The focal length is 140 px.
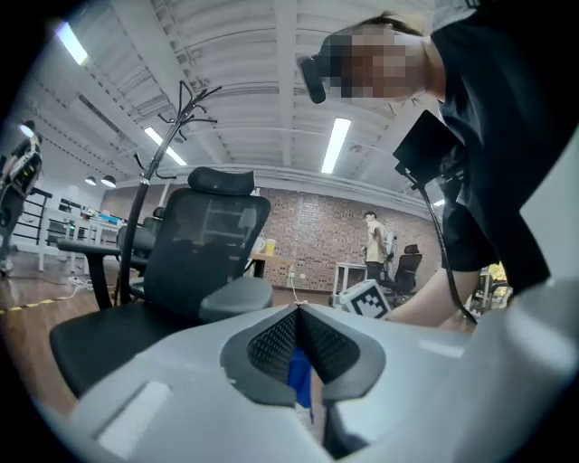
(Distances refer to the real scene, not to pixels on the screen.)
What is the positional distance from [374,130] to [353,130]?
368 millimetres

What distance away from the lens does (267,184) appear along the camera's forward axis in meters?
3.227

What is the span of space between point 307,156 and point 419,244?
12.921 feet

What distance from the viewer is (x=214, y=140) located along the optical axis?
2.275 meters

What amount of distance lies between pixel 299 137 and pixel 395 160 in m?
2.007

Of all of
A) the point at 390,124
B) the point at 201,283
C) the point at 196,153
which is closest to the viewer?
the point at 201,283

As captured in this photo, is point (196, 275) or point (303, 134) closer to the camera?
point (196, 275)

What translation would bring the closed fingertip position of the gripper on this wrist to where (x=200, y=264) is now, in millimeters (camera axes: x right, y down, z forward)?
(-369, 57, 353)

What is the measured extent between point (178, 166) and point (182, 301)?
13.862ft

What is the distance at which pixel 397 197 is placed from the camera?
301.2cm

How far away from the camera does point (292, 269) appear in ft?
9.692

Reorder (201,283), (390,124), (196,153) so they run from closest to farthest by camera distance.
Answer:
1. (201,283)
2. (390,124)
3. (196,153)

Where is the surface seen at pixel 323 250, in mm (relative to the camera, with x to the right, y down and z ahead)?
(678, 340, 3049)

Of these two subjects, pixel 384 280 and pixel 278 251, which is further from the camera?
pixel 278 251

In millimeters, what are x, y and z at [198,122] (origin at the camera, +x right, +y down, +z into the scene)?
(-1672, -2005, 1689)

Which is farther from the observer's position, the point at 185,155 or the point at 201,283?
the point at 185,155

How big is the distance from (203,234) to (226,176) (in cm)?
31.4

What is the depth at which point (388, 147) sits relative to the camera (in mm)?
2036

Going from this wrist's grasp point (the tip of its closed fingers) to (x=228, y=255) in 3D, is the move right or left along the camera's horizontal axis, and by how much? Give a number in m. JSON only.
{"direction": "left", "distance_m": 0.263}

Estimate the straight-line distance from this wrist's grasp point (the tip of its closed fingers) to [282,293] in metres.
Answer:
2.771

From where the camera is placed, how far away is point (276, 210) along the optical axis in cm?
319.4

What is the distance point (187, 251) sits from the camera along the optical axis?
1.526 ft

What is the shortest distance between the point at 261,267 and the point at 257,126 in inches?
100.16

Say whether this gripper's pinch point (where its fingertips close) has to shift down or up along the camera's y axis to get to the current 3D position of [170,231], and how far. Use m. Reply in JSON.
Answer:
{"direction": "up", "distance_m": 0.075}

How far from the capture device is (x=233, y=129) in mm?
2127

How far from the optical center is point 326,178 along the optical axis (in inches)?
116.94

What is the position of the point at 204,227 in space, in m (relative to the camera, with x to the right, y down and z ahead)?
(-0.379, -0.037, 0.516)
